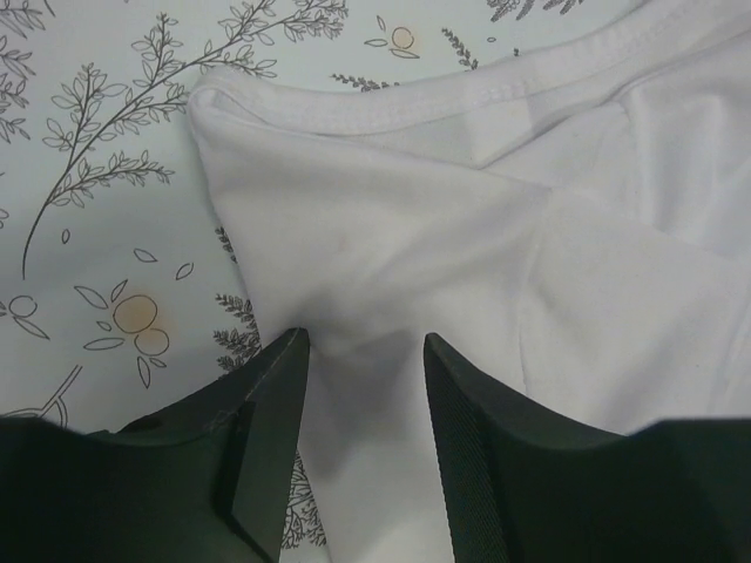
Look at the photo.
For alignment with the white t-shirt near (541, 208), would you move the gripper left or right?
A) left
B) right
B) right
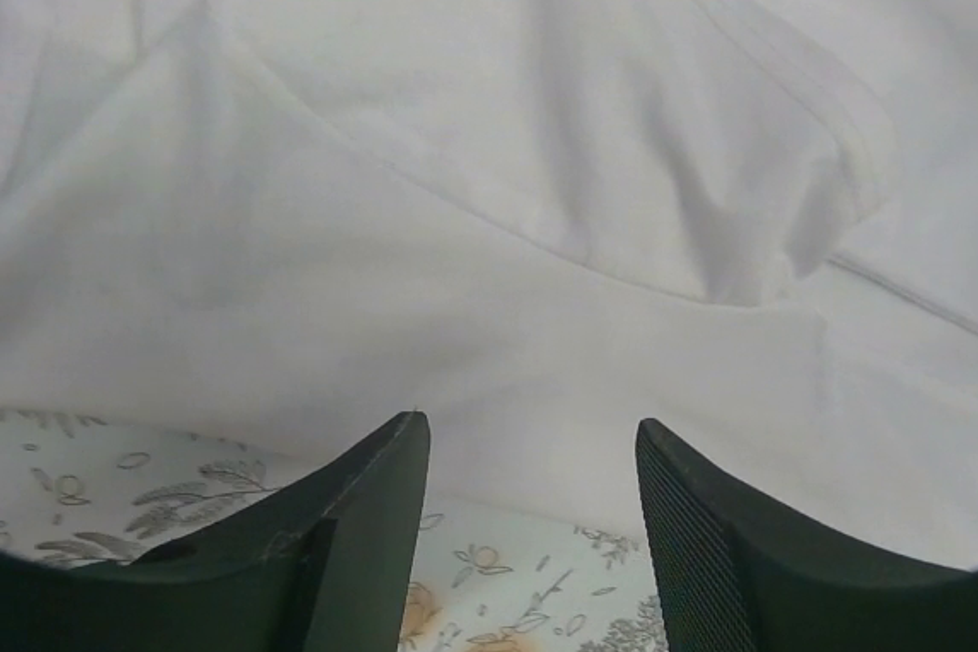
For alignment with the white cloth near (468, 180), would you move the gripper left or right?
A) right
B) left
B) left
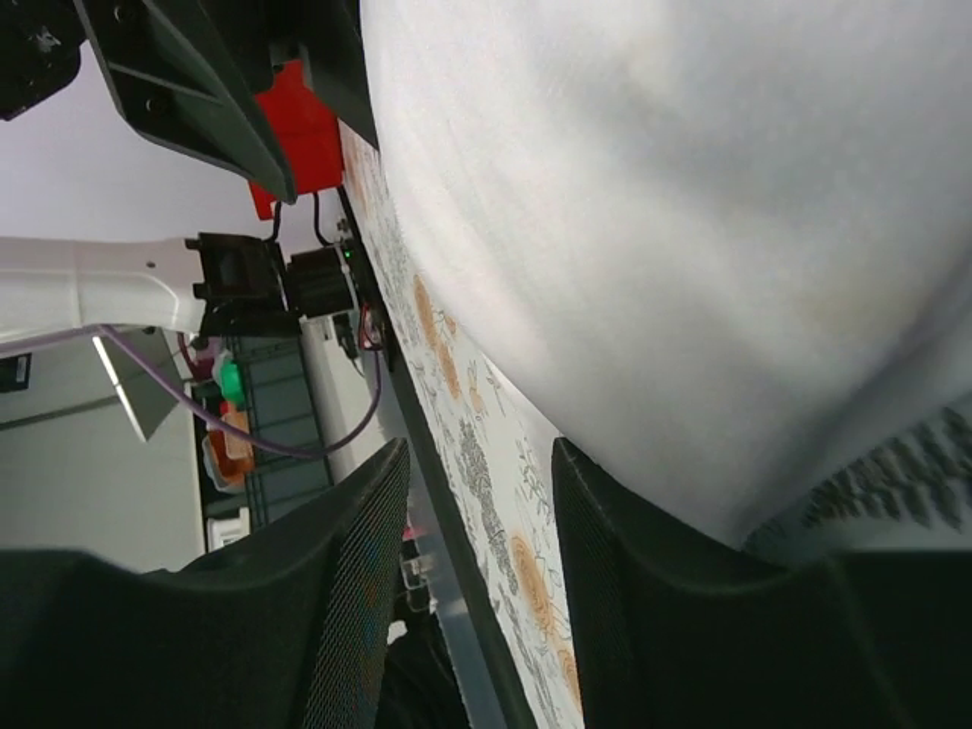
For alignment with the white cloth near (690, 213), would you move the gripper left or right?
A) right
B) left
A) right
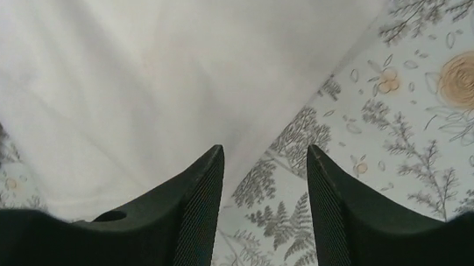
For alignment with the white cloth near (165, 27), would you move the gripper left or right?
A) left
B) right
A) left
